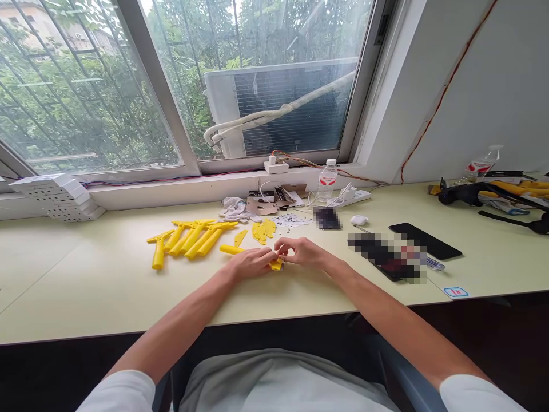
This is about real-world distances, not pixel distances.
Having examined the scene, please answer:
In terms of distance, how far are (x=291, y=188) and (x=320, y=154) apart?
0.271 metres

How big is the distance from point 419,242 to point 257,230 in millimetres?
473

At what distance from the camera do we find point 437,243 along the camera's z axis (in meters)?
0.569

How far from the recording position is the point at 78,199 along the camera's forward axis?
0.628m

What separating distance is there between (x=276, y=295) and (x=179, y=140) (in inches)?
29.15

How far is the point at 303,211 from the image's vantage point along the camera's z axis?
72.1 centimetres

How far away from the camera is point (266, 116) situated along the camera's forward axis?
0.762 meters

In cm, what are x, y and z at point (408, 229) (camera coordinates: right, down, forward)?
(41.2, 9.6, 62.4)

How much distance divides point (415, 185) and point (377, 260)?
0.649 m

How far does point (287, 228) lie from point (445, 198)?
1.989 ft

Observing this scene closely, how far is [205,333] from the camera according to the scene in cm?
102.7

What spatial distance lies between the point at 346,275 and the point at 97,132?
1.834 metres

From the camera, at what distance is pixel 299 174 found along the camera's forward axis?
80.4 centimetres

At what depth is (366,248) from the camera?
52.8 cm

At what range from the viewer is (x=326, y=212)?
0.788 meters

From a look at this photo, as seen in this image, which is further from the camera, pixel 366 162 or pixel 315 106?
pixel 366 162

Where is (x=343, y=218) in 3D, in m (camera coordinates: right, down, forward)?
(0.234, 0.057, 0.661)

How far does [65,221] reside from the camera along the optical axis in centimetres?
68.4

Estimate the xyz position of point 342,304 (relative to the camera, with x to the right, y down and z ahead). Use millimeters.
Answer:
(135, 265, 388)
